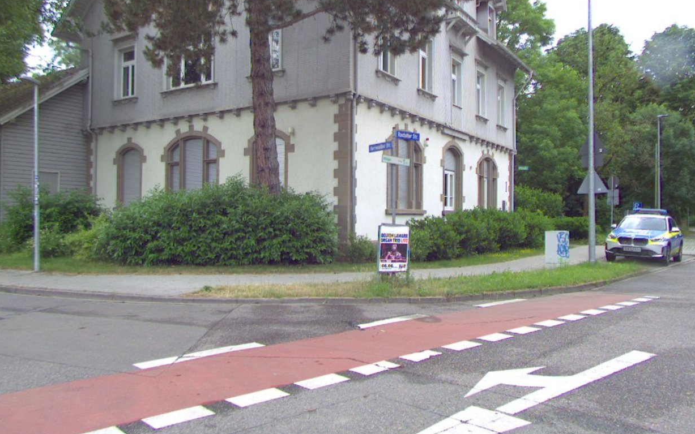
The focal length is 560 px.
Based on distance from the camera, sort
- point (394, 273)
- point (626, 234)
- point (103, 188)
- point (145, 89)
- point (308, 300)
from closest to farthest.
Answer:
point (308, 300), point (394, 273), point (626, 234), point (145, 89), point (103, 188)

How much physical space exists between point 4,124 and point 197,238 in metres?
12.3

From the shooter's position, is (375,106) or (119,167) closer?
(375,106)

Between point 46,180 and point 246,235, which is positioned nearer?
point 246,235

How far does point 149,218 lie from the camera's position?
1336 centimetres

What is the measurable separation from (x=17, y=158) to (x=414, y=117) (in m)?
15.1

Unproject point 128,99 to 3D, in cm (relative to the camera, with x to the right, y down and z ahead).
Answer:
(-852, -443, 2130)

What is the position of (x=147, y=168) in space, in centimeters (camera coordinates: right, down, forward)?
(-766, -180, 2103)

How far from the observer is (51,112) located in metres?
21.9

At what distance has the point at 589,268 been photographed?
48.0 feet

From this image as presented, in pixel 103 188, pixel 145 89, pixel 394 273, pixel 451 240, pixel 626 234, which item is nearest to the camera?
pixel 394 273

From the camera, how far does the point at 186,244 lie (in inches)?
524

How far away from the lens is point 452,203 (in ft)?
78.9

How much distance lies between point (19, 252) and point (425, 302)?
505 inches

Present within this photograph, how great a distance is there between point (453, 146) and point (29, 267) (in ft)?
53.1

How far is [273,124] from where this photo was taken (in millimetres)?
17750

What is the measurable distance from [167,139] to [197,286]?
1097 cm

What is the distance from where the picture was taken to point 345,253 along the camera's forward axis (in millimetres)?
16113

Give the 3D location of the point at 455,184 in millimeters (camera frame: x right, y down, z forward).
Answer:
(4521, -1330, 24099)

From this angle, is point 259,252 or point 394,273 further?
point 259,252

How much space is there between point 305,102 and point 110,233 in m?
6.99

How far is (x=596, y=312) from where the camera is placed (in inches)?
346

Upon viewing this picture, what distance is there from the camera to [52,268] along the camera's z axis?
520 inches
